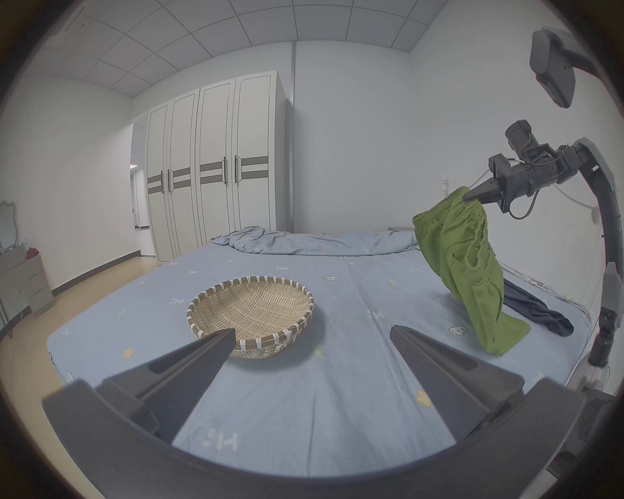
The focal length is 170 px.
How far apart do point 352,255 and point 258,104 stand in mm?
1454

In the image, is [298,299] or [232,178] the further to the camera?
[232,178]

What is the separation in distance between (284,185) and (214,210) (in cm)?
75.2

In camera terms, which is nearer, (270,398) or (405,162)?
(270,398)

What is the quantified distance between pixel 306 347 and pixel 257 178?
1.361 m

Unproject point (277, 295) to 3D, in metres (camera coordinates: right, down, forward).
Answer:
(-0.102, 0.131, 0.463)

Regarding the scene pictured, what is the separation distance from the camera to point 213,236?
57.96 inches

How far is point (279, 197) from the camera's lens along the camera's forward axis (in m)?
1.488

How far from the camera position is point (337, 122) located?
159.6 cm

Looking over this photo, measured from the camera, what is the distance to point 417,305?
44.6 cm

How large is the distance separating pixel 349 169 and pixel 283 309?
5.759 feet

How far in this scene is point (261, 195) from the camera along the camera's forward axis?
1355 mm

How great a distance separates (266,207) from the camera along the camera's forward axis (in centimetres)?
138.8

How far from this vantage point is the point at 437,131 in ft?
4.493

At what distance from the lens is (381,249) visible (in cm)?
93.0

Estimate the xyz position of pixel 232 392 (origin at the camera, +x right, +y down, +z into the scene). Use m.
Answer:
(-0.135, 0.237, 0.208)

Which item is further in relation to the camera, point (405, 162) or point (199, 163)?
point (405, 162)

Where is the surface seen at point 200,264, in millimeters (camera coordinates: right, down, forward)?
(-571, 74, 751)

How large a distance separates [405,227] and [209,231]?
217.1 centimetres

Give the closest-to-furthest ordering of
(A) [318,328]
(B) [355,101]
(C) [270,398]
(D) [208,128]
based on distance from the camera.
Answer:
(C) [270,398]
(A) [318,328]
(D) [208,128]
(B) [355,101]

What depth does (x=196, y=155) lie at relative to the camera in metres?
1.245

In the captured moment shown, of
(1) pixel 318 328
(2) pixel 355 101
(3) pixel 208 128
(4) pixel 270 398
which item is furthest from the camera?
(2) pixel 355 101

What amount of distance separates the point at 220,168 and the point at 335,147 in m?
1.215
